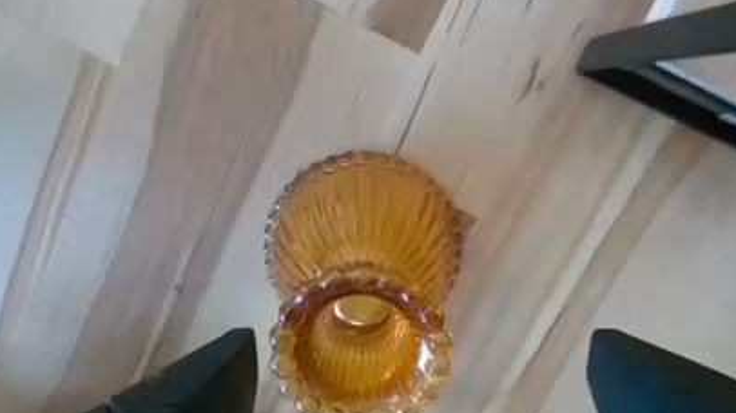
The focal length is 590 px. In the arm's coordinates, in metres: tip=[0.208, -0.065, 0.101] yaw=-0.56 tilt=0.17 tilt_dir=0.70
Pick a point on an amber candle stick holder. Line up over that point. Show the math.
Amber candle stick holder: at (376, 191)
Spot straight below the gripper: (383, 260)
Gap right in the image: about -0.004 m
Gap up in the image: about 0.027 m
Image right, in the arm's axes = (cos(yaw), sin(yaw)) = (cos(-0.56), sin(-0.56)) = (0.847, -0.531)
Image up, in the arm's axes = (-sin(yaw), cos(yaw)) = (0.531, 0.847)
Move = gap right * image right + gap up * image up = -0.004 * (0.847, -0.531) + 0.027 * (0.531, 0.847) = (0.011, 0.025) m
New position = tip + move = (0.208, -0.065) + (0.011, 0.025) = (0.219, -0.040) m
Length of the move = sqrt(0.011^2 + 0.025^2) = 0.027 m
Lined up to begin with (within 0.02 m)? 0.027 >= 0.02, so no
